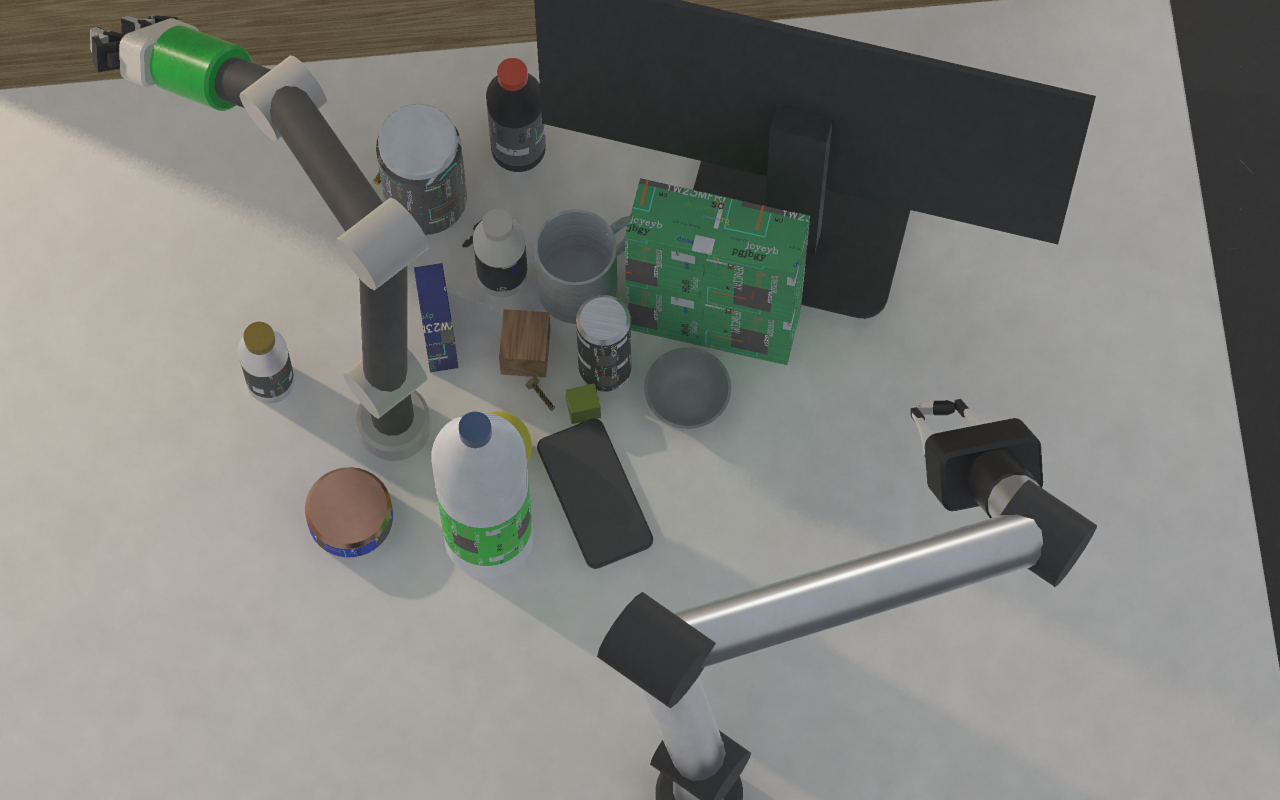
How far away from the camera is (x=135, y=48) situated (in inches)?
139.55

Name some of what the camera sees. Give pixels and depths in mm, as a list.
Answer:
- bottle (515, 117): 3730 mm
- phone (595, 493): 3716 mm

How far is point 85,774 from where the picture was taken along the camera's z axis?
362.5 cm

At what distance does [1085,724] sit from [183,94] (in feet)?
3.46

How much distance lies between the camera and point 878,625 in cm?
367.6

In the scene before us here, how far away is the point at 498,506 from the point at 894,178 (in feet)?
1.69

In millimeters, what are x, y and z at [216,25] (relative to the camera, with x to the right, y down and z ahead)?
(-469, -415, 4159)

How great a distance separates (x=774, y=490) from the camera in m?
3.73

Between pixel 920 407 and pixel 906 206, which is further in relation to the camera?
pixel 906 206

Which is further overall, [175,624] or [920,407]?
[175,624]

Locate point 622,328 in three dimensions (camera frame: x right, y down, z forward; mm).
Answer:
(-17, -69, 3643)

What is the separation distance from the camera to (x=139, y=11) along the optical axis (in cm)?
411.0

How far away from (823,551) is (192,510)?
62.6 cm

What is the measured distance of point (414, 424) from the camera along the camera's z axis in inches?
146.23

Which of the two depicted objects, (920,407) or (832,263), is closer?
(920,407)

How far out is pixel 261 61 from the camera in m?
4.25

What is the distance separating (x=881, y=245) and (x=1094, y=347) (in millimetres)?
238

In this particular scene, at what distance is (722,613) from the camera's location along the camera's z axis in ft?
9.75
